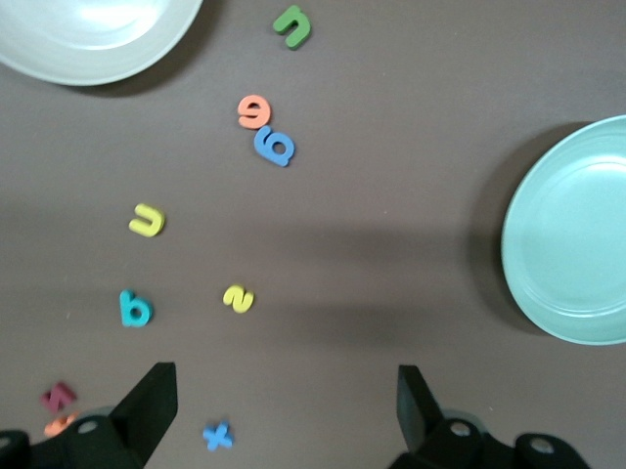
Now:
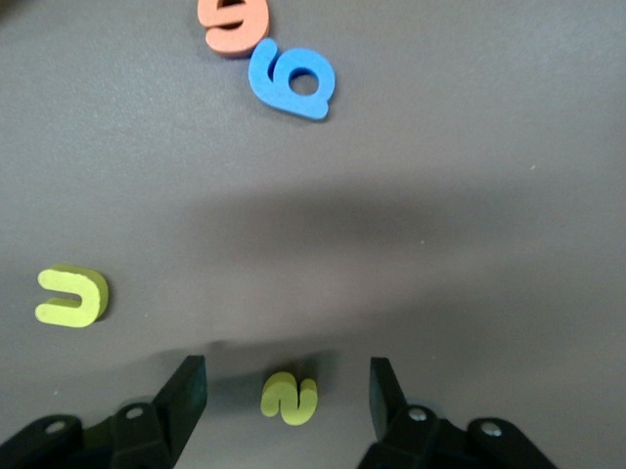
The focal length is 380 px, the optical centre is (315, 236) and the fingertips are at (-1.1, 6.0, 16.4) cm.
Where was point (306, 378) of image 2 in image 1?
[249, 290]
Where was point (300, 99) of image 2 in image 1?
[276, 155]
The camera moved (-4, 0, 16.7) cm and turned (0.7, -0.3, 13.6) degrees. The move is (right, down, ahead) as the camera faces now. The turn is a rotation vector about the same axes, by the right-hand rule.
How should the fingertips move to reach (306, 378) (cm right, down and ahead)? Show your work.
In image 1: (249, 290)
Lens distortion: small
Corrected for the turn = (249, 290) rotated by (-0.7, 0.3, -13.6) degrees = (266, 308)
Disparity in y = 308 − 378 = -70 px
Pixels from centre = 308 − 236 = 72 px
Depth = (focal length × move down − pixels from centre × move ahead) / disparity = (380 × 0 − 72 × 16.7) / (-70) = (0 − 1202.4) / (-70) = -1202.4 / (-70) = 17.2 cm
Right of the camera = (x − centre x) × depth / focal length = (306 − 315) × 17.2 / 380 = -0.4 cm
Down from the camera = (y − centre y) × depth / focal length = (378 − 236) × 17.2 / 380 = 6.4 cm
From the fingertips = (right, down, depth) − fingertips = (-0.4, 6.4, 17.2) − (-1.1, 6.0, 16.4) = (0.7, 0.4, 0.8) cm
Between the fingers? maybe
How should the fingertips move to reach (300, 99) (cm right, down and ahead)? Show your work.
In image 1: (276, 155)
Lens distortion: small
Corrected for the turn = (276, 155) rotated by (-0.7, 0.3, -13.6) degrees = (261, 171)
Disparity in y = 171 − 99 = 72 px
Pixels from centre = 171 − 236 = -65 px
Depth = (focal length × move down − pixels from centre × move ahead) / disparity = (380 × 0 − (-65) × 16.7) / 72 = (0 − (-1085.5)) / 72 = 1085.5 / 72 = 15.1 cm
Right of the camera = (x − centre x) × depth / focal length = (300 − 315) × 15.1 / 380 = -0.6 cm
Down from the camera = (y − centre y) × depth / focal length = (99 − 236) × 15.1 / 380 = -5.4 cm
From the fingertips = (right, down, depth) − fingertips = (-0.6, -5.4, 15.1) − (-1.1, 6.0, 16.4) = (0.5, -11.4, -1.3) cm
Between the fingers? no
